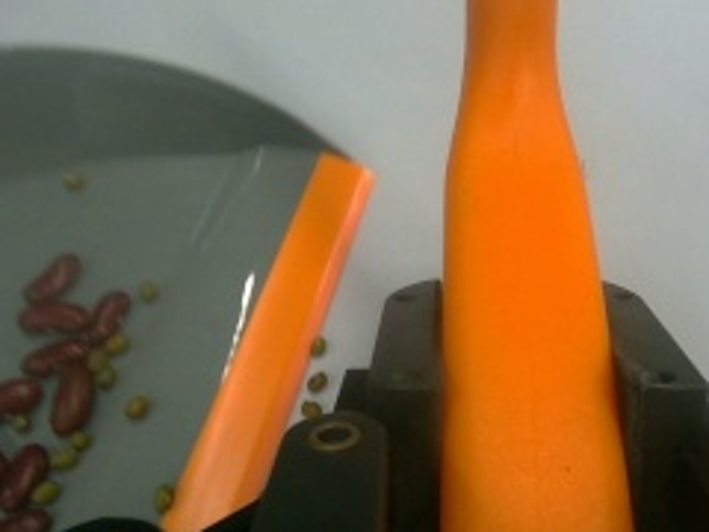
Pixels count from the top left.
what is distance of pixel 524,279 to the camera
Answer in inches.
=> Maybe 3.5 in.
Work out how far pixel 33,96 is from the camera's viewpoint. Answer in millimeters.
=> Somewhere near 232 mm.
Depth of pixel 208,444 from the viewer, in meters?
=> Somewhere near 0.154 m.
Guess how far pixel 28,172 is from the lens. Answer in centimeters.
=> Its depth is about 21.4 cm.
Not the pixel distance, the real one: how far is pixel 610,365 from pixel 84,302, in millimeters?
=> Somewhere around 150 mm.
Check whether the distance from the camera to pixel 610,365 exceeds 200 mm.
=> No
